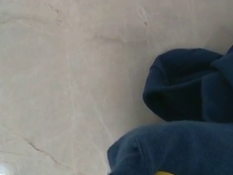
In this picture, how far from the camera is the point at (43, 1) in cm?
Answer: 21.6
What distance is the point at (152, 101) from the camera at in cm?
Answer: 19.6
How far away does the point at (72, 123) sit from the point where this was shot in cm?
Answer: 22.5
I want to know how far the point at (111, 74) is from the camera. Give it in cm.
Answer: 22.0
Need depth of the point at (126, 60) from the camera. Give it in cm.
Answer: 21.8
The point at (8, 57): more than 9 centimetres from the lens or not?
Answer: yes
